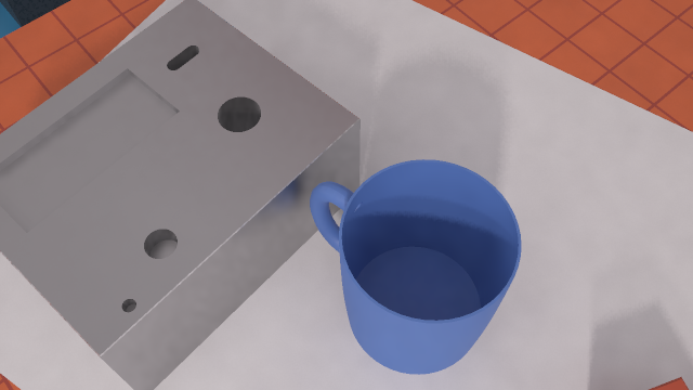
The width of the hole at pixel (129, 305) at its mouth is 0.6 centimeters.
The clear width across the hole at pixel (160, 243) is 1.5 centimeters.
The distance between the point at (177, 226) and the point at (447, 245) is 14.8 centimeters.
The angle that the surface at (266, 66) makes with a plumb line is 90 degrees.
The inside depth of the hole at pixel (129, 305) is 0.6 centimeters.
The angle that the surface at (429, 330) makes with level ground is 90 degrees.
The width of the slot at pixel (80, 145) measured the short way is 4.2 centimeters.
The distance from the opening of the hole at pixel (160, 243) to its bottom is 1.1 centimeters.
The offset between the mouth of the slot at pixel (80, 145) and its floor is 0.5 centimeters.
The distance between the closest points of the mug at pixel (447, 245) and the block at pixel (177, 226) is 0.4 centimeters.
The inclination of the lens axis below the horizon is 60 degrees.
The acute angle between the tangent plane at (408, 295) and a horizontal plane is 0 degrees.
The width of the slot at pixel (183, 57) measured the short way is 0.8 centimeters.
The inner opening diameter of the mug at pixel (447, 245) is 7.7 centimeters.
